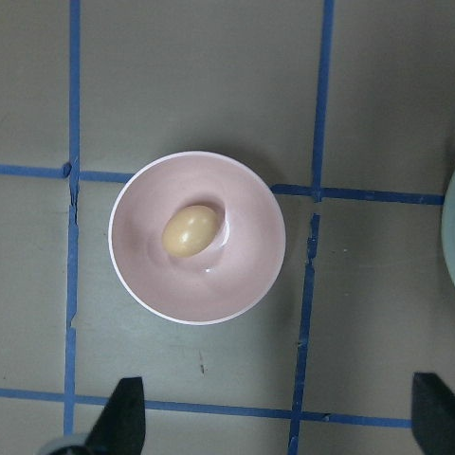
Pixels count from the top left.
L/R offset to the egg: 6 cm left
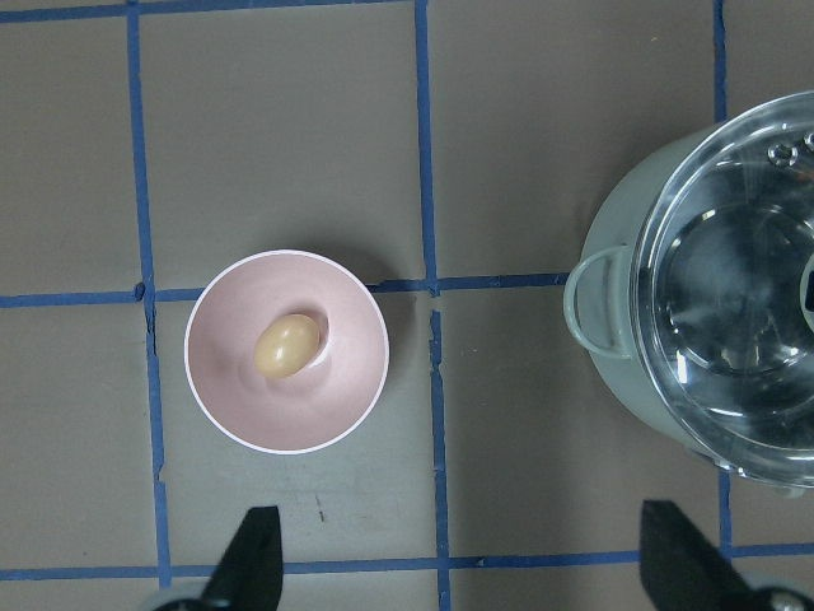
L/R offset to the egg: 11 cm left
